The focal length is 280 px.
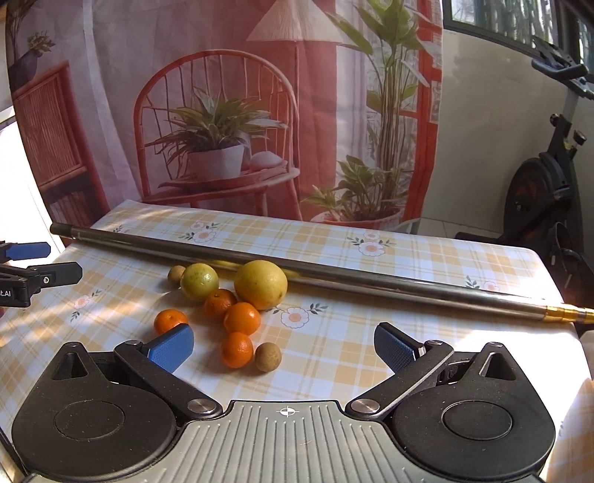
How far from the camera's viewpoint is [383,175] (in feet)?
2.66

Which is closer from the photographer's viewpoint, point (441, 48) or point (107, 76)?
point (107, 76)

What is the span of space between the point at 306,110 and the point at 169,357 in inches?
27.16

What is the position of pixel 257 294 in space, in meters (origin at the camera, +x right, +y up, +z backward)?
(-0.028, -0.036, -0.289)

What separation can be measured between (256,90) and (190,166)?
250 millimetres

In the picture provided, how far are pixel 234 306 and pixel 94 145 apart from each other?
0.58 metres

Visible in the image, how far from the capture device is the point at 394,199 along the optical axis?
0.87 meters

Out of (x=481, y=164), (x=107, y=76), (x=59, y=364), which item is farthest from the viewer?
(x=481, y=164)

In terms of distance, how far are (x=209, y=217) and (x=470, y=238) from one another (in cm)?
123.5

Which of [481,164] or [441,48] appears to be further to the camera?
[481,164]

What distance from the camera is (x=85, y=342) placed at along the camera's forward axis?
0.28 meters

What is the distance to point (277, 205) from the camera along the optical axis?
2.555 feet

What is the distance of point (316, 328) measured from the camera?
0.29m

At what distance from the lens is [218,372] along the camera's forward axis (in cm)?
25.7

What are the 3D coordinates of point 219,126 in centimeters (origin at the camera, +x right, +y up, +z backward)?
(-15.6, 31.9, -60.1)

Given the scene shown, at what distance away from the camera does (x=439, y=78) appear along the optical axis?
0.64m

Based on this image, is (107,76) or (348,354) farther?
(107,76)

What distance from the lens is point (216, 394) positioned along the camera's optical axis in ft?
0.78

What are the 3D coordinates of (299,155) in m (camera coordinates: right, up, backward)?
(0.040, 0.282, -0.716)

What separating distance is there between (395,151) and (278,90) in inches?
16.24

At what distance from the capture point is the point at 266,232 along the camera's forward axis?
1.462ft

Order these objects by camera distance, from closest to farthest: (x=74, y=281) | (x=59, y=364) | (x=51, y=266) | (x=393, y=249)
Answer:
(x=59, y=364)
(x=51, y=266)
(x=74, y=281)
(x=393, y=249)

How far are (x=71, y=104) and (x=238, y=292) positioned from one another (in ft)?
2.04
